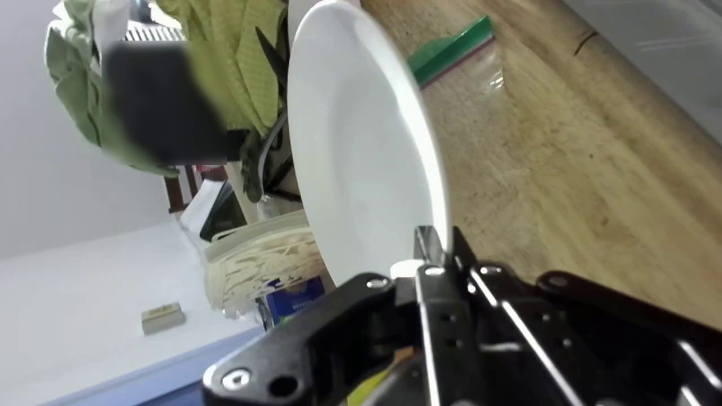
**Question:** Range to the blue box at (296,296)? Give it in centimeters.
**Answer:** approx. 60.5 centimetres

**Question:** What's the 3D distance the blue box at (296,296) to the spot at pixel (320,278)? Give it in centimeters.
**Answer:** approx. 5.0 centimetres

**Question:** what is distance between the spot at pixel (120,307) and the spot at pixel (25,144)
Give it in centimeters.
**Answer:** approx. 107.0 centimetres

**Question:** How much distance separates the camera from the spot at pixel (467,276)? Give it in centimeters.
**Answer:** approx. 13.0 centimetres

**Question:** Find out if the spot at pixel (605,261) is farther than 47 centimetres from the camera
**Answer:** no

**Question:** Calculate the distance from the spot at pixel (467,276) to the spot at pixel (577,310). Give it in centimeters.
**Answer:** approx. 3.2 centimetres

